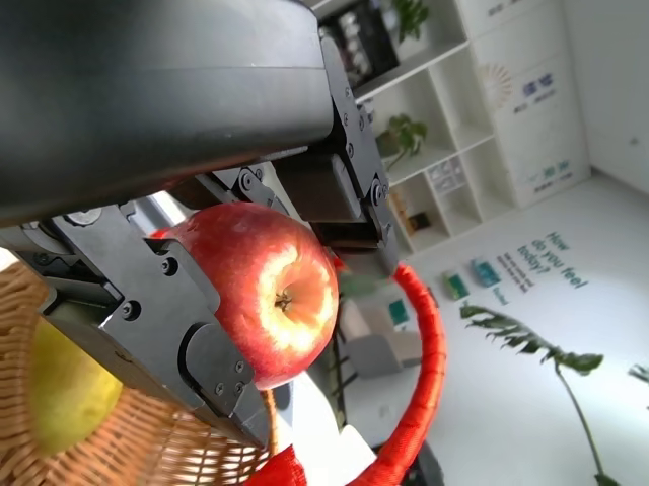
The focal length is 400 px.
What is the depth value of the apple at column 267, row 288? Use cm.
13.1 cm
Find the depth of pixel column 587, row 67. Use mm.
3140 mm
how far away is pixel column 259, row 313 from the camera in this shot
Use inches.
5.0 in
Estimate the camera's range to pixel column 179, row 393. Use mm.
93 mm
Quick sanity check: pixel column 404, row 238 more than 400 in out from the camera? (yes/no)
no
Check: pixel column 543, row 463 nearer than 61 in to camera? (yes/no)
no
